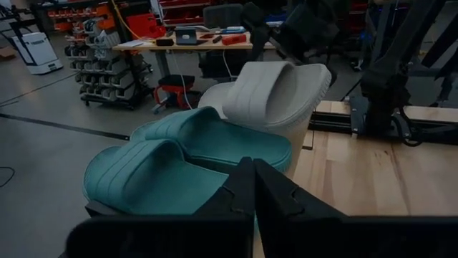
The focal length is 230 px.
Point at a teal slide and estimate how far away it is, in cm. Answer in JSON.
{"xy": [215, 142], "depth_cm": 34.6}
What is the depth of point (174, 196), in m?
0.26
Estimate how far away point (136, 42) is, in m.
2.59
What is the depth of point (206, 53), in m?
2.58
